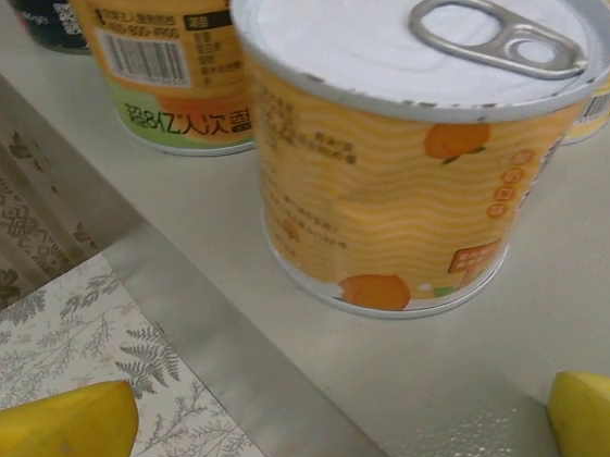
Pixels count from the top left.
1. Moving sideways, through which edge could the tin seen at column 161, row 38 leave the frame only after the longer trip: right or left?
right
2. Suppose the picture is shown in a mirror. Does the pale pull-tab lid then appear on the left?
yes
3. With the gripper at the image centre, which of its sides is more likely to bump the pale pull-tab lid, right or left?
right
